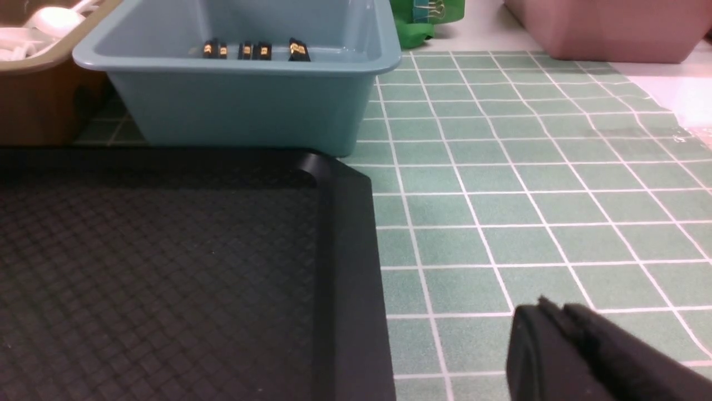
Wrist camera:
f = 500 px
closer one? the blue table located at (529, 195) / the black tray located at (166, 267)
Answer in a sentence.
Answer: Of the blue table located at (529, 195) and the black tray located at (166, 267), the camera is closer to the black tray.
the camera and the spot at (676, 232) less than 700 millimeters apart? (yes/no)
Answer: yes
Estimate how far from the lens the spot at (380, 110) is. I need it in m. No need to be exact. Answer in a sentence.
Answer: In camera coordinates, the spot at (380, 110) has a depth of 0.49 meters.
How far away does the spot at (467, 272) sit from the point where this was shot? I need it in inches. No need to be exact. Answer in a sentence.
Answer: The camera is separated from the spot at (467, 272) by 12 inches.
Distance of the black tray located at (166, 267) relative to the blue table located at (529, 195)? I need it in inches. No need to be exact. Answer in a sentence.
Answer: Measured point to point, the blue table located at (529, 195) and the black tray located at (166, 267) are 10 inches apart.
